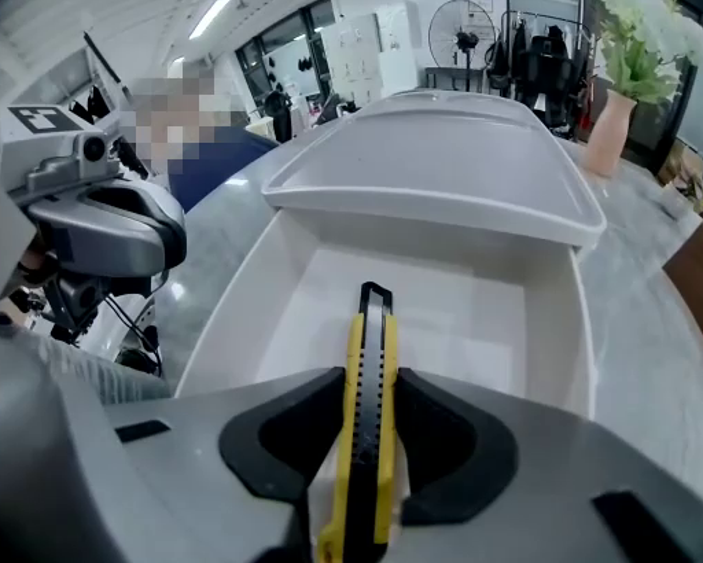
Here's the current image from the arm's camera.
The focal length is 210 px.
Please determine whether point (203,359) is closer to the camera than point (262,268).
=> yes
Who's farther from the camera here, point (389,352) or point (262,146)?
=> point (262,146)
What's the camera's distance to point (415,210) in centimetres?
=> 8.6
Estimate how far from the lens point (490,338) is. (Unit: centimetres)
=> 10.5
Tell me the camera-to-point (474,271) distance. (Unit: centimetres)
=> 12.5
